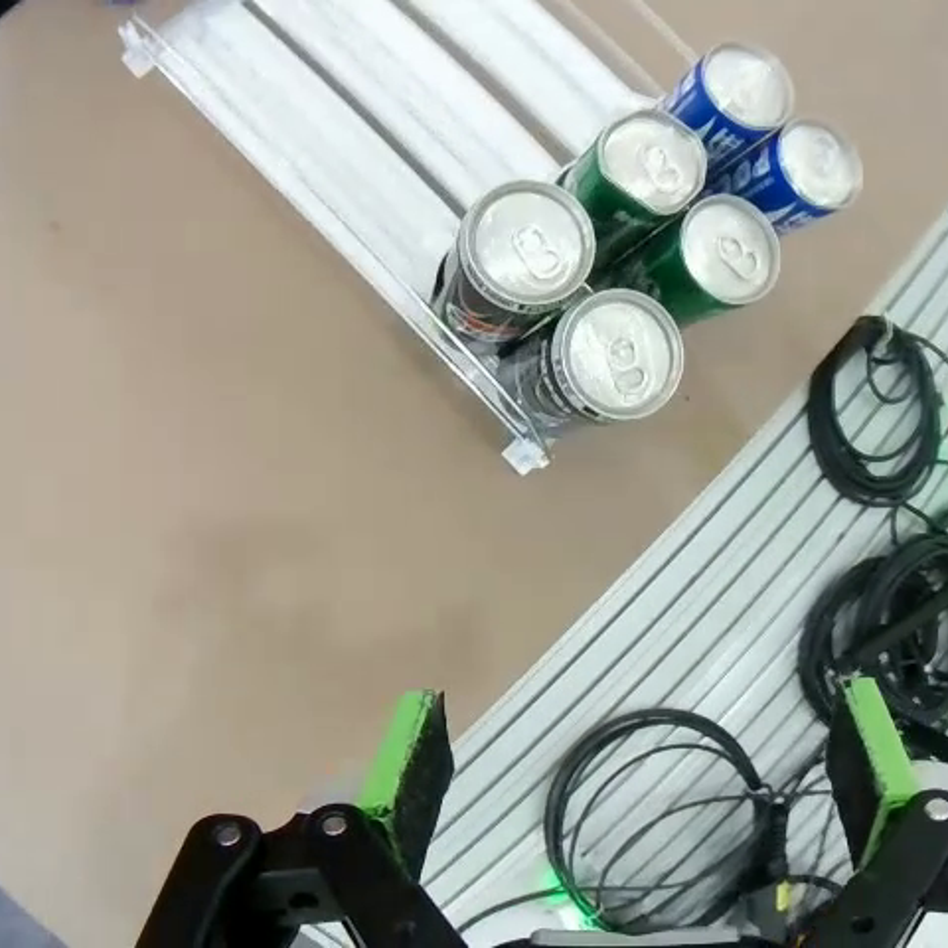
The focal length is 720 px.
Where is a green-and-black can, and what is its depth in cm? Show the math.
Position in the image: (710, 265)
Edges: (670, 228), (729, 307)
Span in the image = sqrt((729 - 670)^2 + (307 - 228)^2) = 99 px
Actual span ≈ 4.4 cm
Depth = focal length * actual span / span in the image = 720 * 4.4 / 99 = 32.0 cm
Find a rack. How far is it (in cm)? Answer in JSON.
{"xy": [380, 109], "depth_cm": 39.3}
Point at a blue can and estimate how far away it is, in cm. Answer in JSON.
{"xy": [735, 97], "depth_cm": 30.1}
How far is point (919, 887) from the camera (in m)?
0.07
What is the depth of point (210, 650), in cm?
38.7
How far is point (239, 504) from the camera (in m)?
0.39
